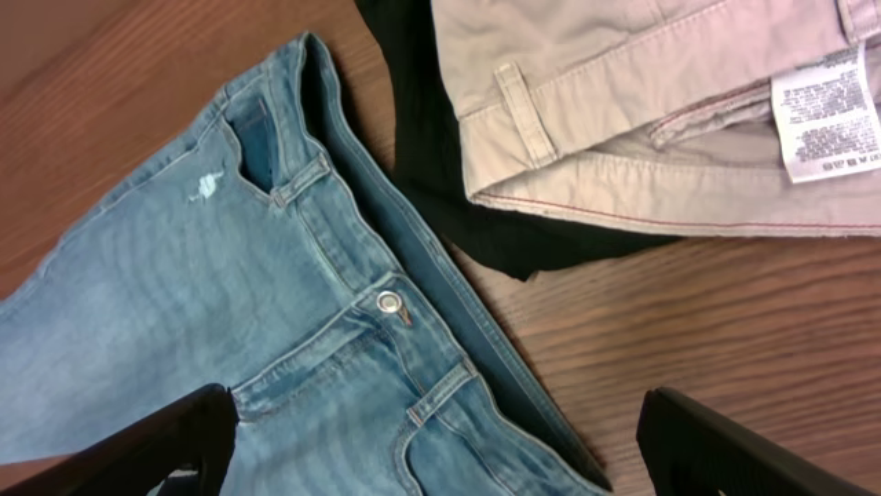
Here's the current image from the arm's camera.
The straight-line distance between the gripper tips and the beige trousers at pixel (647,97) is 18.2 cm.
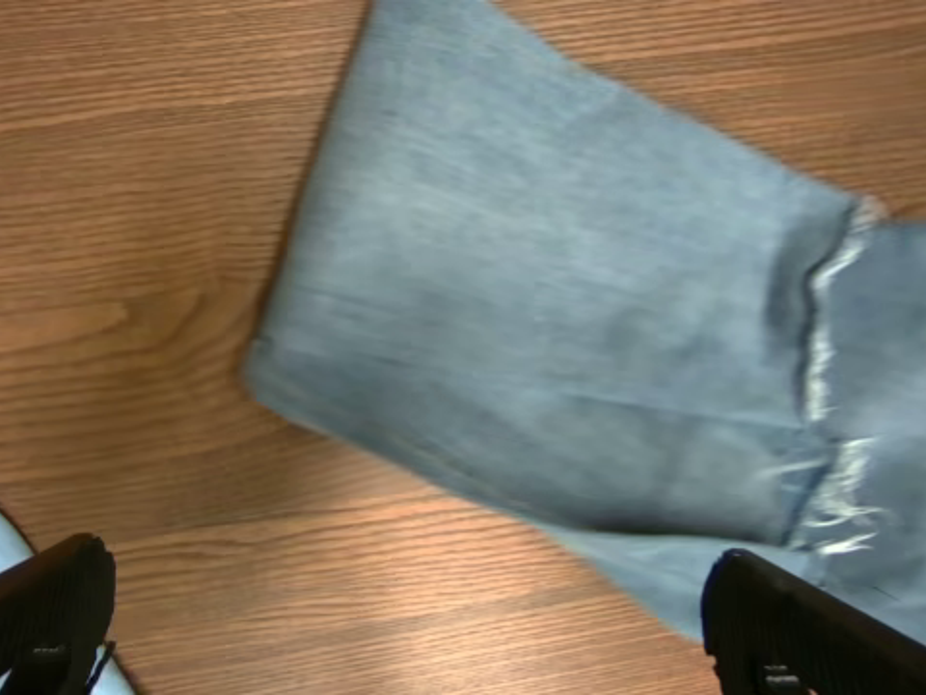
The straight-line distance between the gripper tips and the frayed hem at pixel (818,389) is 36.3 cm.
